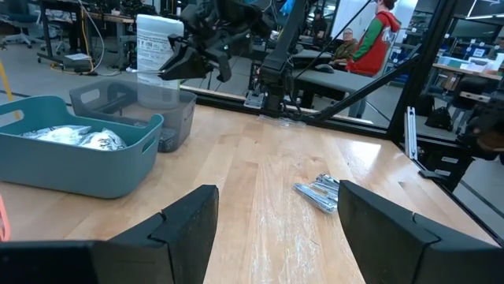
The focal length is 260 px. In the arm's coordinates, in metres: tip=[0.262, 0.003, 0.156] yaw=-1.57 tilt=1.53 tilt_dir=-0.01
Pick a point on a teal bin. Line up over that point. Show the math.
Teal bin: at (55, 166)
Where the gripper would land: below the image
Error right in the image ≈ -0.227 m
Error up in the image ≈ 0.169 m
Image right, in the arm's axes = (cos(yaw), sin(yaw)) = (cos(-1.57), sin(-1.57)) = (0.001, -1.000)
Image up, in the arm's axes = (-sin(yaw), cos(yaw)) = (1.000, 0.001)
Move = error right × image right + error up × image up = -0.227 × (0.001, -1.000) + 0.169 × (1.000, 0.001) = (0.169, 0.227) m
Goal = tip + move = (0.262, 0.003) + (0.169, 0.227) = (0.431, 0.230) m
Distance to move = √(0.169² + 0.227²) = 0.283 m
Lined up already (within 0.02 m)? 0.283 ≥ 0.02, so no
